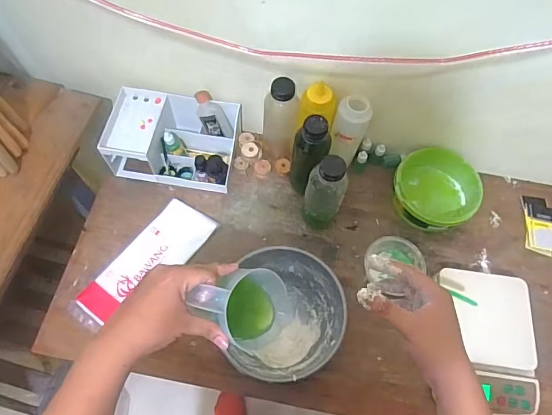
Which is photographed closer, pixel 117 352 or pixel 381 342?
pixel 117 352

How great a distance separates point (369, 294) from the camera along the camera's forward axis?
0.452 meters

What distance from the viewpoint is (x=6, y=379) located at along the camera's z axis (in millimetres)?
1018

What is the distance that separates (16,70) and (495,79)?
957 mm

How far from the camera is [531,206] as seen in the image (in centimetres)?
80.8

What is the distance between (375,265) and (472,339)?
1.040 ft

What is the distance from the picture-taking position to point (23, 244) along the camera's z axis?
2.197ft

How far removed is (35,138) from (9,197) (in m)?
0.122

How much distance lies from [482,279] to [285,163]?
0.409 meters

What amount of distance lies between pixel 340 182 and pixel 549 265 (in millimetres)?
450

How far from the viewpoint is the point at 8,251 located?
65.4cm

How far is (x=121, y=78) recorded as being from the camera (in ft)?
2.603

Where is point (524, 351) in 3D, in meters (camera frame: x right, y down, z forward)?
(0.394, 0.227, 0.651)

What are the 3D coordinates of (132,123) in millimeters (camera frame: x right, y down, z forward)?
(-267, -156, 766)

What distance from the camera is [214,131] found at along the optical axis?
796mm

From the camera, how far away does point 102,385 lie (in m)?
0.390

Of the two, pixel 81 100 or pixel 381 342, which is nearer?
pixel 381 342

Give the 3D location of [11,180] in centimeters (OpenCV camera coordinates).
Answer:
(-45.7, -4.6, 71.0)

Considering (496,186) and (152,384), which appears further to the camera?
(152,384)

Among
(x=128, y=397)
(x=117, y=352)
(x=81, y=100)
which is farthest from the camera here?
(x=128, y=397)

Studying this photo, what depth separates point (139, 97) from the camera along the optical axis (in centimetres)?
79.2

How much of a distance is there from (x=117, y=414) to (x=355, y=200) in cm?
102.8

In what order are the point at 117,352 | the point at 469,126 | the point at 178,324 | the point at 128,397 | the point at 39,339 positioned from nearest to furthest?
1. the point at 117,352
2. the point at 178,324
3. the point at 39,339
4. the point at 469,126
5. the point at 128,397
